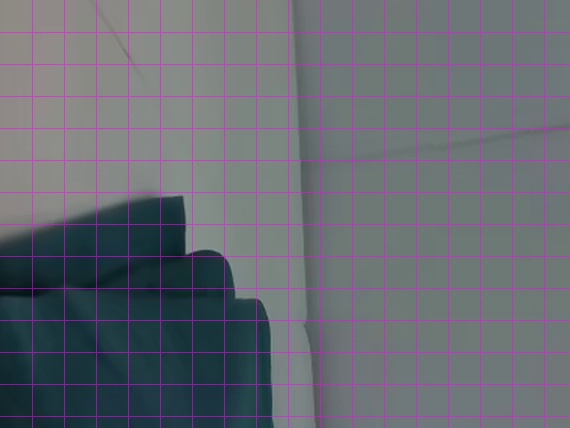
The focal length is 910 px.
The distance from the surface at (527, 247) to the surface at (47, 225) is 24.4 inches.
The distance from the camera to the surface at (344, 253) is 37.7 inches.
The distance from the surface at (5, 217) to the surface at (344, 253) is 25.0 inches.
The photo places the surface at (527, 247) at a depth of 35.3 inches.
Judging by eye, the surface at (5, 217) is 13.6 inches from the camera.
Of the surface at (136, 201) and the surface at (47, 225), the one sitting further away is the surface at (136, 201).
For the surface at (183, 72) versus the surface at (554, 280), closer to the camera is the surface at (183, 72).
